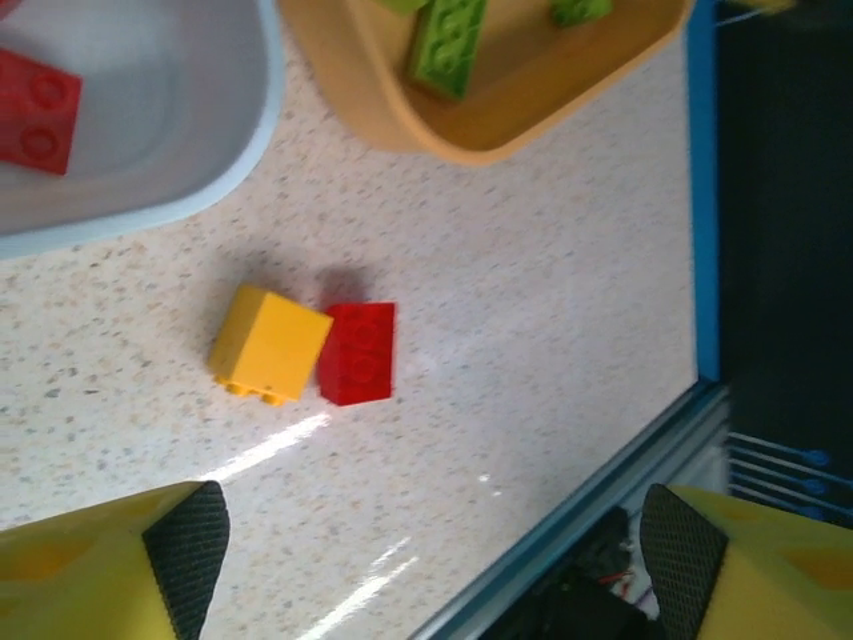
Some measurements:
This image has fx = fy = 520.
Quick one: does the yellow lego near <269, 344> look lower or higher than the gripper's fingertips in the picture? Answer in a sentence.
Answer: In the picture, the yellow lego near <269, 344> appears higher than the gripper's fingertips.
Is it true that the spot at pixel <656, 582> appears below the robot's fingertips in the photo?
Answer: Yes.
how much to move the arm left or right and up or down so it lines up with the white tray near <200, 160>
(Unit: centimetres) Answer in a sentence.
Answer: Centering the claw on the white tray near <200, 160> means moving it 8.0 cm to the left and 4.1 cm up.
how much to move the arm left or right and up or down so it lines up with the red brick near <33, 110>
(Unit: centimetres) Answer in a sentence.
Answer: Centering the claw on the red brick near <33, 110> means moving it 12.3 cm to the left and 5.8 cm up.
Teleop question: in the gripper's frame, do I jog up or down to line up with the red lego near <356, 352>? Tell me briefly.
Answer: The gripper should go down.
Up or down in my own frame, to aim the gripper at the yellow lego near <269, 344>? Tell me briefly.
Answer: The gripper should go down.
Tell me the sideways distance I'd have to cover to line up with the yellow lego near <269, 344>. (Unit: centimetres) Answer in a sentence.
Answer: I need to move sideways to line up with the yellow lego near <269, 344>, and the move is 6.5 cm to the left.
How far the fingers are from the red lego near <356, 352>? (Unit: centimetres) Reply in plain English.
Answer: Straight-line range from the fingertips to the red lego near <356, 352>: 15.4 cm.
